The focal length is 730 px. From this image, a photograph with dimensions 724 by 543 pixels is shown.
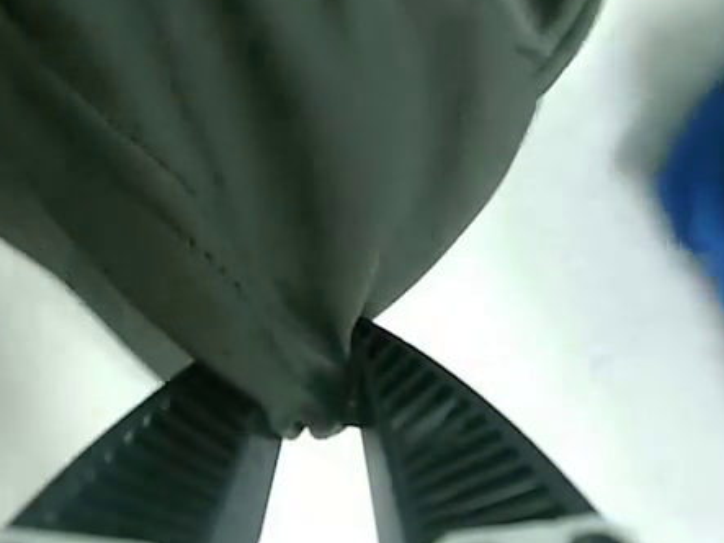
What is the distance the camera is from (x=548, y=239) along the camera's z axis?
20.2 cm

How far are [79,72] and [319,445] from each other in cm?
11.2

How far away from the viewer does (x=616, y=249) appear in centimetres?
20.7

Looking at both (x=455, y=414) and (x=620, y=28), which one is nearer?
(x=455, y=414)

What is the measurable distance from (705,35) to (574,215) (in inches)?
2.44

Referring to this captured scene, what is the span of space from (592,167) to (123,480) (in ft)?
0.502

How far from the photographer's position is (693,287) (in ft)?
0.701

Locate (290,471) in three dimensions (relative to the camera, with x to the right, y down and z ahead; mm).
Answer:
(-19, 53, 199)

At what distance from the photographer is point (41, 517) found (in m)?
0.083

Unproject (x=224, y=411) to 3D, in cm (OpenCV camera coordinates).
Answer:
(-2.0, 2.0, 10.8)

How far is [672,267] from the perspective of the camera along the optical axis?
0.211 m

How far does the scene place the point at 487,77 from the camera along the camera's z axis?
16.9 cm

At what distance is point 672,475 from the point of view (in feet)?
0.733

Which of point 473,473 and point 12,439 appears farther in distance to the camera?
point 12,439

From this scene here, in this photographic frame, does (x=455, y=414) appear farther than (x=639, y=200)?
No

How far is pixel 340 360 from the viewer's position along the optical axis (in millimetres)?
130

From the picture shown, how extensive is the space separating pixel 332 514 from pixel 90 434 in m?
0.066

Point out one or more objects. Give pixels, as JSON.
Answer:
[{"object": "dark green shirt", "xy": [273, 110]}]
